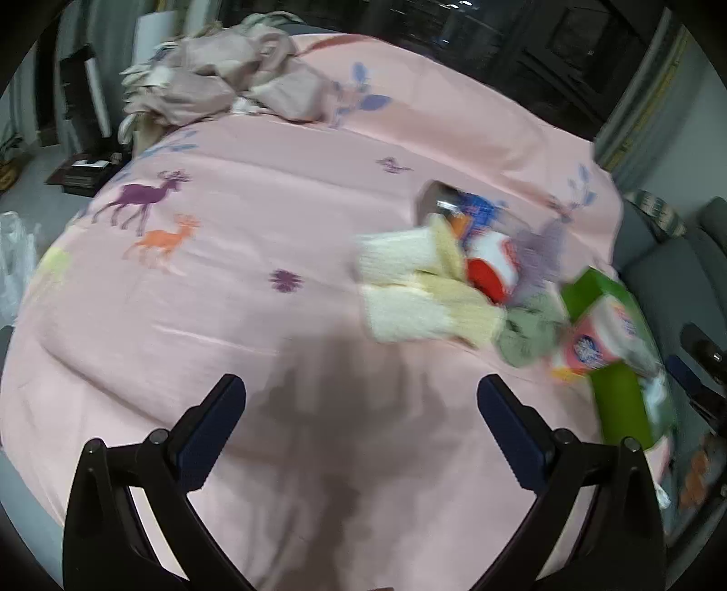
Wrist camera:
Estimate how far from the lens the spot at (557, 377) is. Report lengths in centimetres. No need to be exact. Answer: Approximately 25cm.
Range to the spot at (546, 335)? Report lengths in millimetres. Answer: 261mm from the camera.
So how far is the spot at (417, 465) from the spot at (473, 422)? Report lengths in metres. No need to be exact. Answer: approx 0.06m
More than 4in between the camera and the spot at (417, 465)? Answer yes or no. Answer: yes
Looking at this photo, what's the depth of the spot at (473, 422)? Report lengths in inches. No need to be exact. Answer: It's 8in away.
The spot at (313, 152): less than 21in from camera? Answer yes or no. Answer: yes
